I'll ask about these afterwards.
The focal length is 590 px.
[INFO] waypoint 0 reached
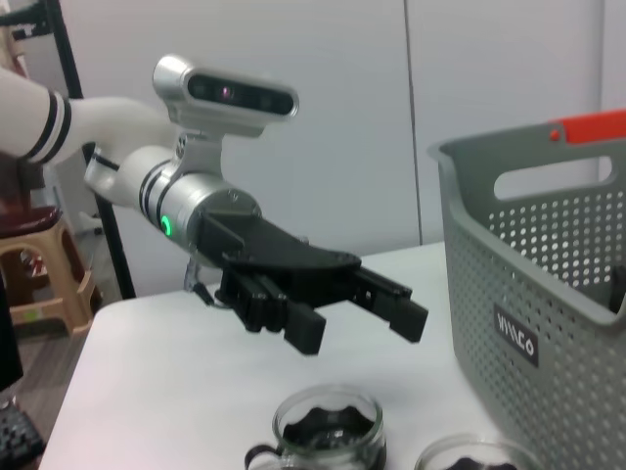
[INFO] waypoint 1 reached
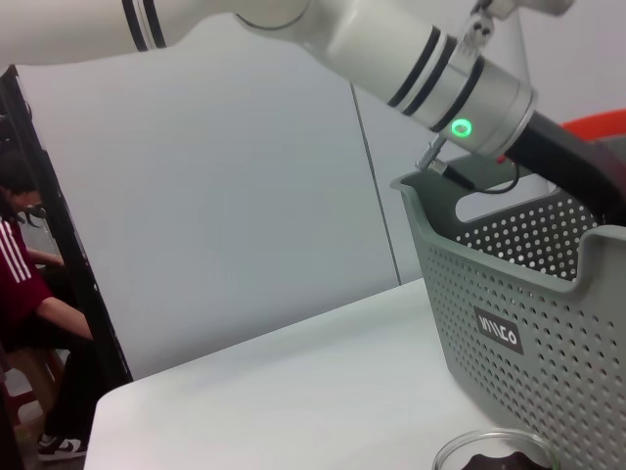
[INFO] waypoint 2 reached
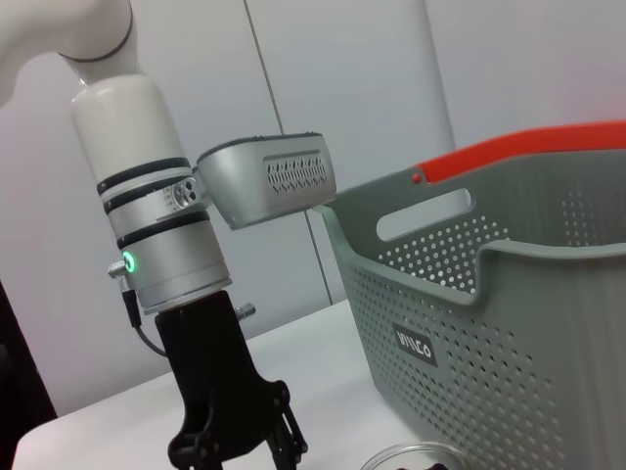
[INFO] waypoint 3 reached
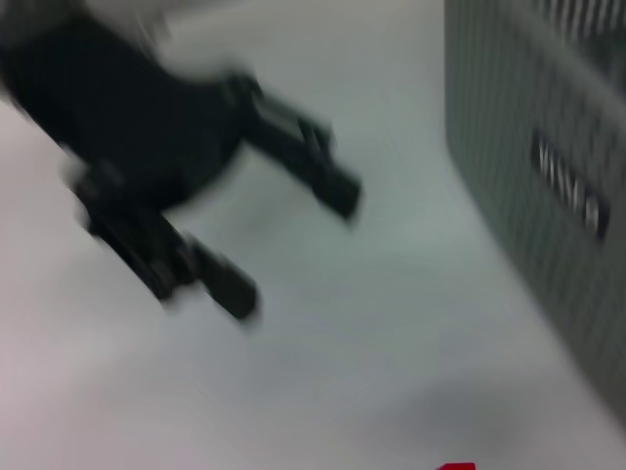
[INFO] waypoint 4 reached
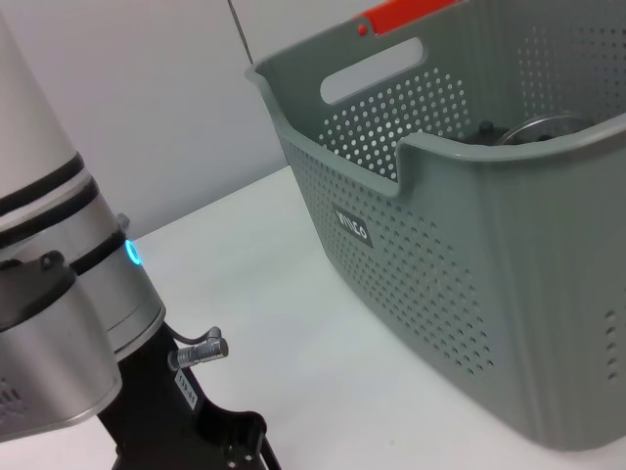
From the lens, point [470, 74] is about 584 millimetres away.
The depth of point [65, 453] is 454 millimetres.
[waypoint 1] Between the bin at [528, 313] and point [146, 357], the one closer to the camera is the bin at [528, 313].
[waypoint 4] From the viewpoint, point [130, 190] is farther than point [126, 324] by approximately 490 millimetres.
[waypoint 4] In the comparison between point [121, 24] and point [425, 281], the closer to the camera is point [425, 281].
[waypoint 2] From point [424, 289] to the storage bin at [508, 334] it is 63 millimetres.
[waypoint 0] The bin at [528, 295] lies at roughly 341 millimetres from the camera.
